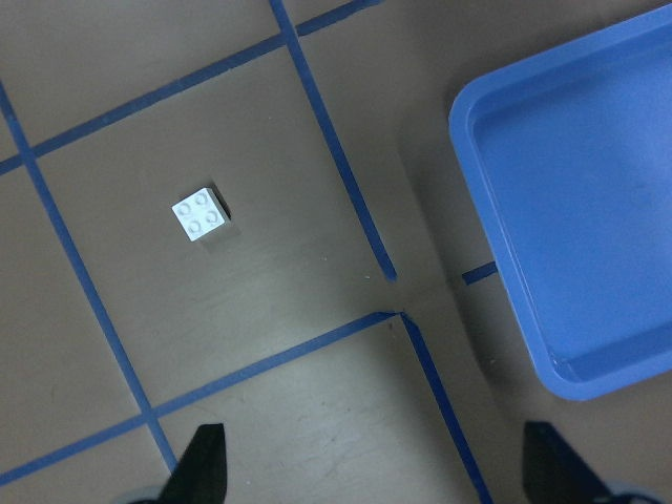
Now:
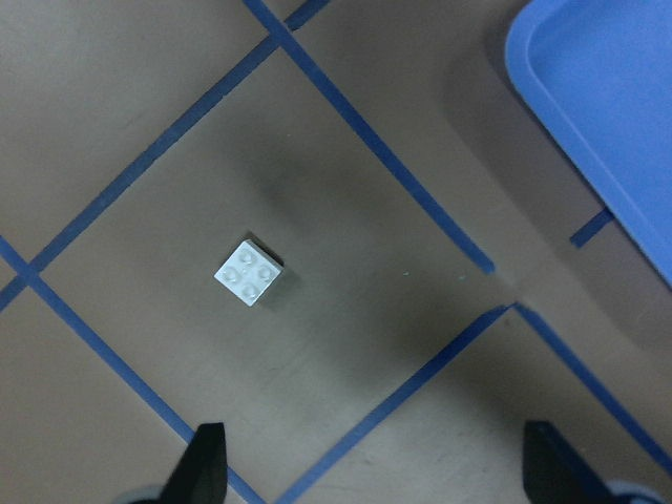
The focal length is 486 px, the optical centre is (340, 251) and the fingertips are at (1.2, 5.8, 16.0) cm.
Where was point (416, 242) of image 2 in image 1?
[341, 236]
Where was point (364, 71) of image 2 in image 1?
[345, 87]
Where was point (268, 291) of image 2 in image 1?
[210, 234]
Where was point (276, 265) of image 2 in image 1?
[224, 215]
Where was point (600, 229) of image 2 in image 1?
[486, 276]
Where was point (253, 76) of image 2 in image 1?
[257, 61]
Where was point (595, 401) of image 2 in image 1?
[439, 414]
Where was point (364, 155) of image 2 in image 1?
[324, 154]
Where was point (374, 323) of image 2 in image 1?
[286, 290]
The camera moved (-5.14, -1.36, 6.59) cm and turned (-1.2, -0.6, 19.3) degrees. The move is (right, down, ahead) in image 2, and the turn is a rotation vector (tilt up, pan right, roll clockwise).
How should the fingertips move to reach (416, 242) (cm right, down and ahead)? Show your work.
In image 1: (341, 236)
Lens distortion: small
With the camera's turn undone = (341, 236) rotated by (1.2, 0.6, -19.3) degrees = (339, 226)
Shift in x = 339 − 416 = -77 px
Pixels from centre = 339 − 340 = -1 px
Depth = (focal length × move right − pixels from centre × move ahead) ÷ shift = (486 × (-5.14) − (-1) × 6.59) ÷ (-77) = (-2498.04 − (-6.59)) ÷ (-77) = -2491.45 ÷ (-77) = 32.4 cm
Right of the camera = (x − centre x) × depth ÷ focal length = (416 − 340) × 32.4 ÷ 486 = 5.1 cm
Down from the camera = (y − centre y) × depth ÷ focal length = (242 − 251) × 32.4 ÷ 486 = -0.6 cm
Offset = (right, down, depth) − fingertips = (5.1, -0.6, 32.4) − (1.2, 5.8, 16.0) = (3.9, -6.4, 16.4) cm
Would the fingertips close on that exact spot? no
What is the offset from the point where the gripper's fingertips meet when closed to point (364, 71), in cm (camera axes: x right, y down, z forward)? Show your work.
In image 1: (345, 87)
Lens distortion: small
With the camera's turn undone = (345, 87) rotated by (1.2, 0.6, -19.3) degrees = (293, 83)
Shift in x = 293 − 364 = -71 px
Pixels from centre = 293 − 340 = -47 px
Depth = (focal length × move right − pixels from centre × move ahead) ÷ shift = (486 × (-5.14) − (-47) × 6.59) ÷ (-71) = (-2498.04 − (-309.73)) ÷ (-71) = -2188.31 ÷ (-71) = 30.8 cm
Right of the camera = (x − centre x) × depth ÷ focal length = (364 − 340) × 30.8 ÷ 486 = 1.5 cm
Down from the camera = (y − centre y) × depth ÷ focal length = (71 − 251) × 30.8 ÷ 486 = -11.4 cm
Offset = (right, down, depth) − fingertips = (1.5, -11.4, 30.8) − (1.2, 5.8, 16.0) = (0.3, -17.2, 14.8) cm
Would the fingertips close on that exact spot? no
